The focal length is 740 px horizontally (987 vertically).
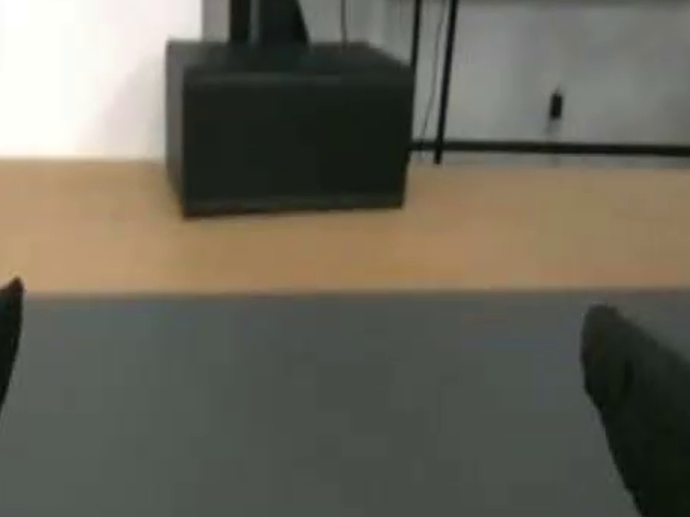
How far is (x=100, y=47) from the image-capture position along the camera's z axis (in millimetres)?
706

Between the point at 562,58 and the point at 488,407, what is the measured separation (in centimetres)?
294.6

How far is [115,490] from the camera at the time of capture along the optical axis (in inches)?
12.92

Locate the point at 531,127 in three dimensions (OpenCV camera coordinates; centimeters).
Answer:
(75.9, -40.4, 323.2)

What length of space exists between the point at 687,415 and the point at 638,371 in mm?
12

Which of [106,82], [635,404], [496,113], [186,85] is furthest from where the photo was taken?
[496,113]

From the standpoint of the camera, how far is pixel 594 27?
317.9 centimetres

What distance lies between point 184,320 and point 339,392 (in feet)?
0.379

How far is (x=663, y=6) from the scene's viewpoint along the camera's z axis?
10.563 feet

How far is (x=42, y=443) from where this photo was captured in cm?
34.6

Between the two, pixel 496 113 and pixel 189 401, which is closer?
pixel 189 401

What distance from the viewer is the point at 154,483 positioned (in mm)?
337

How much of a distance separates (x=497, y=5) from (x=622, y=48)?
565mm

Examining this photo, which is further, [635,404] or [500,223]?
[500,223]

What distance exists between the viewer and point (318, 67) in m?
0.629

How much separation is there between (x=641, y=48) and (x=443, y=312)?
9.937 ft

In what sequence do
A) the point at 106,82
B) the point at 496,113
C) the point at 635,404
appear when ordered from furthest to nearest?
the point at 496,113 → the point at 106,82 → the point at 635,404

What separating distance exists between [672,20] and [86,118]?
3.036m

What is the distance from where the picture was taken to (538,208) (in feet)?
2.358

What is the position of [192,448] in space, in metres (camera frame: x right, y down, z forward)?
(-0.078, 0.072, 0.362)

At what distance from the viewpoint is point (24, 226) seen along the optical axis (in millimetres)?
564

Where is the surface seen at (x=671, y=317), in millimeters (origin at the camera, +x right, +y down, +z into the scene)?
(225, 32, 547)

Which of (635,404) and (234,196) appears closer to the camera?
(635,404)
